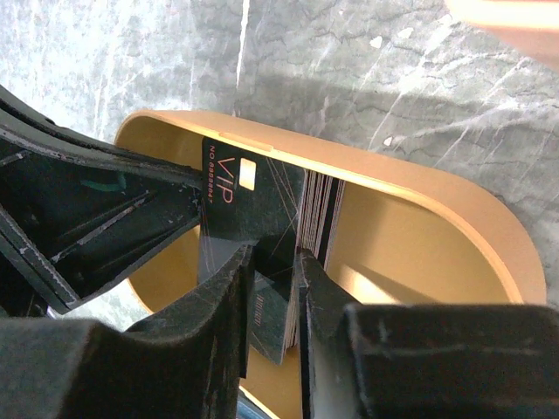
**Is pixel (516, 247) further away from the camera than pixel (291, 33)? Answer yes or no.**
No.

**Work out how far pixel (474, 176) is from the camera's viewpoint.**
About 12.0 centimetres.

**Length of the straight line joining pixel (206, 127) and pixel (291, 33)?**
About 5.6 centimetres.

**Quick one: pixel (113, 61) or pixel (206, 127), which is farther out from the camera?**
Pixel (113, 61).

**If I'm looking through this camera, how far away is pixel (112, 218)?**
About 15.7 centimetres.

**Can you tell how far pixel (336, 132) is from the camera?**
About 15.2 centimetres.

